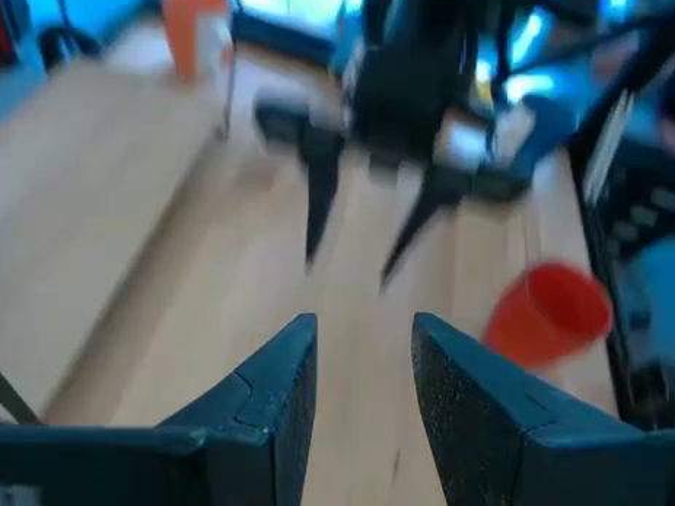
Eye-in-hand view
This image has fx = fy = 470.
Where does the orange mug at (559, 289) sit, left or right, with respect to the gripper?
right

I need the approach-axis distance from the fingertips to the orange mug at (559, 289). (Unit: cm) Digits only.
32.4

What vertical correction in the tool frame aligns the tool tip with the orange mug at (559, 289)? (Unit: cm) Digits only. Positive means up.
-14.0

